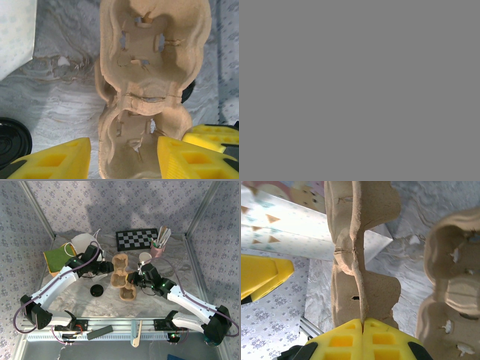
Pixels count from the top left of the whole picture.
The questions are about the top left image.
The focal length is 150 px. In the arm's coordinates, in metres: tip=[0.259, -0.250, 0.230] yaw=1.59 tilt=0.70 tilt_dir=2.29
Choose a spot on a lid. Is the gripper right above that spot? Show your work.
Lid: pixel (11, 140)
Going straight down, the gripper lands at: (60, 106)
Gap right in the image ≈ -0.076 m
Gap up in the image ≈ -0.047 m
Image right, in the arm's axes = (cos(yaw), sin(yaw)) = (cos(1.59), sin(1.59)) = (-0.019, 1.000)
Image up, in the arm's axes = (-sin(yaw), cos(yaw)) = (-1.000, -0.019)
Move = gap right · image right + gap up · image up = -0.076 · (-0.019, 1.000) + (-0.047) · (-1.000, -0.019) = (0.048, -0.075) m
Goal = tip + move = (0.259, -0.250) + (0.048, -0.075) = (0.307, -0.325) m
Length of the move = √(0.048² + (-0.075)²) = 0.089 m
Lined up (within 0.02 m)? 0.089 ≥ 0.02, so no
